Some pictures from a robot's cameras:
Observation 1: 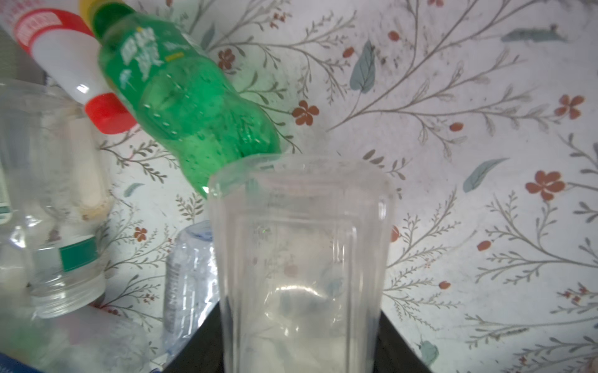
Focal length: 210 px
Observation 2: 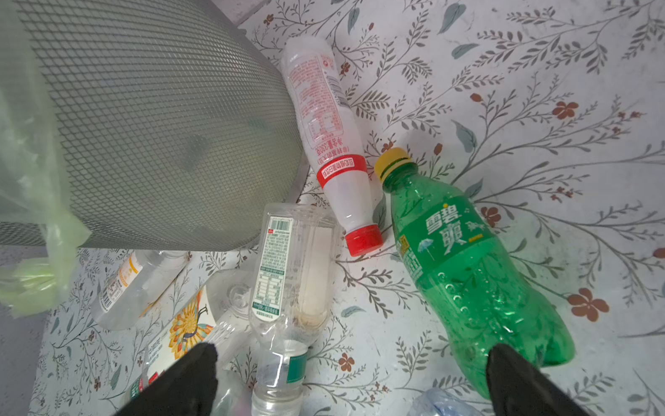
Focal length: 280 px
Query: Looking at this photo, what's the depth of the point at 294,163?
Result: About 291mm
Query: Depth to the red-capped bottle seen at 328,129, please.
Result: About 241mm
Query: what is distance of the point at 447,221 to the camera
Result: About 167mm
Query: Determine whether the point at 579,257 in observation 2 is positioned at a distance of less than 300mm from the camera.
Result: Yes
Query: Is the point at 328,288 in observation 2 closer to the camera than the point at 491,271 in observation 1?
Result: No
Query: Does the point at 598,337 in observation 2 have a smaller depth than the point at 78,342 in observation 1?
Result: Yes
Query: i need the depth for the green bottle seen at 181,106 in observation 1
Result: About 110mm
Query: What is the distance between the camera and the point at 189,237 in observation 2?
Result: About 266mm
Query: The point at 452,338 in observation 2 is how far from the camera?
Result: About 162mm
